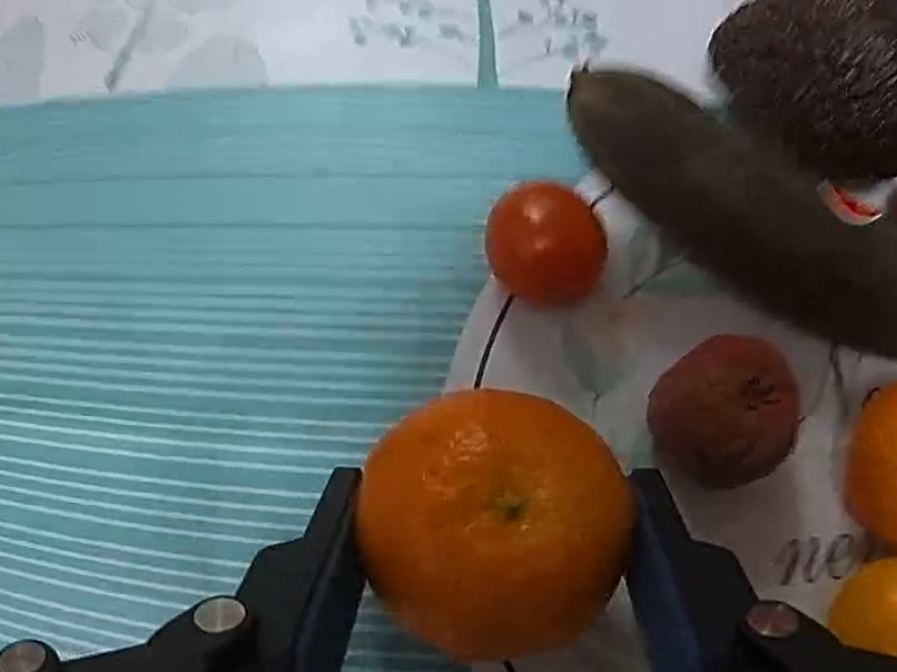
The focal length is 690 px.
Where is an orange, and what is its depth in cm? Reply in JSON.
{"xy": [492, 513], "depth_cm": 9.4}
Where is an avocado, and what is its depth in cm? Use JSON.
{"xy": [833, 66], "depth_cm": 15.0}
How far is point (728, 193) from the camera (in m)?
0.141
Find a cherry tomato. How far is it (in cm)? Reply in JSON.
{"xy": [542, 237], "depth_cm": 14.6}
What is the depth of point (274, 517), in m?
0.137
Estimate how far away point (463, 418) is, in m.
0.104
